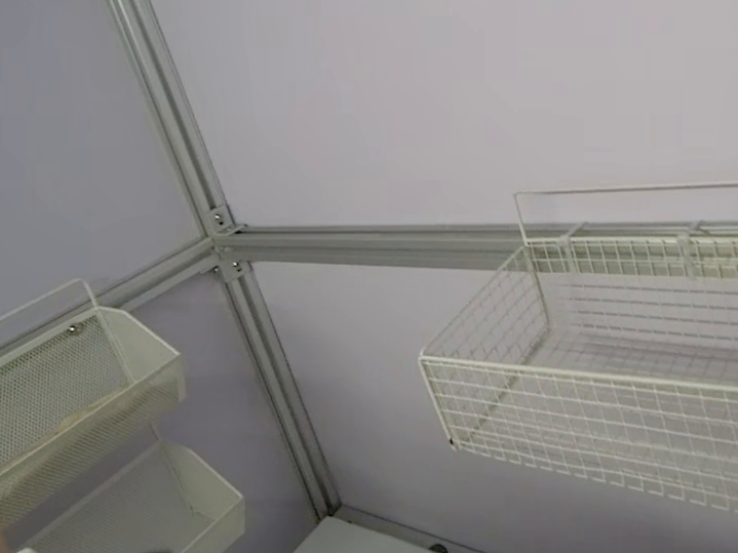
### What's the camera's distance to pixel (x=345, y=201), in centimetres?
76.0 cm

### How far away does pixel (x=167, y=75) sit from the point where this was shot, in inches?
34.4 in

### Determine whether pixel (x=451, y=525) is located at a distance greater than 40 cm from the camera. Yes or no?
yes

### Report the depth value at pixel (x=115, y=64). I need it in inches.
33.9 in

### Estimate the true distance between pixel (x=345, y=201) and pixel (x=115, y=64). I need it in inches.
12.8 in

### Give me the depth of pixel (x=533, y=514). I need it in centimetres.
77.9 cm

